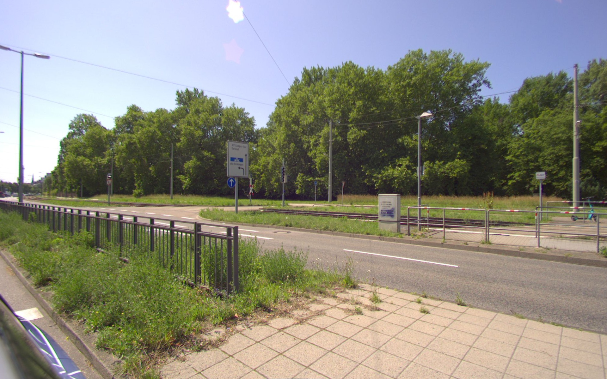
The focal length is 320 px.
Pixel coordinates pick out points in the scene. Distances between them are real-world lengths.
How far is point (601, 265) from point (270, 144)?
54.0m

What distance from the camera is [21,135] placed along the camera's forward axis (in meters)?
16.5

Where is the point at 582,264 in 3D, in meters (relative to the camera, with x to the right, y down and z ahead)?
(6.94, 1.81, 7.70)

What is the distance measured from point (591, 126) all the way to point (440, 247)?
45851 mm

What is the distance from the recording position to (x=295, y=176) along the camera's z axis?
177ft

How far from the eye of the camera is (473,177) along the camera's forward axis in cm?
4382

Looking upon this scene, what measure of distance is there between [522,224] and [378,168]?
3080cm

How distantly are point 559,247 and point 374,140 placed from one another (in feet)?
138

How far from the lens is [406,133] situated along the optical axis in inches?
1867

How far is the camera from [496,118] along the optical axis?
61076 mm

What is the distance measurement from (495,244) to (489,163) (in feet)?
136

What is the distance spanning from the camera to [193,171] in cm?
6691

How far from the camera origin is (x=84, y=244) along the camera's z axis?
720 centimetres

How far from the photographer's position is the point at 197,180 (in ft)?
229

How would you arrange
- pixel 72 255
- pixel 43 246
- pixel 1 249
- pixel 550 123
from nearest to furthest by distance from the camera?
pixel 72 255, pixel 43 246, pixel 1 249, pixel 550 123

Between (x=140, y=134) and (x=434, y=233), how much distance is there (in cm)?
7191

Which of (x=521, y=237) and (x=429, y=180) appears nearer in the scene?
(x=521, y=237)

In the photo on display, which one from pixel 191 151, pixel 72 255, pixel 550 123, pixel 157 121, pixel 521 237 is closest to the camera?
pixel 72 255

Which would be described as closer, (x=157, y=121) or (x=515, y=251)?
(x=515, y=251)

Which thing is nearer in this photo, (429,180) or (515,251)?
(515,251)

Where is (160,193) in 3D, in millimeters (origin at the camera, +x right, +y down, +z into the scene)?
(-31002, 1149, 70587)

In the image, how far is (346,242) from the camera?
424 inches

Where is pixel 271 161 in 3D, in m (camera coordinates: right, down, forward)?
(-4.57, -4.45, 53.17)
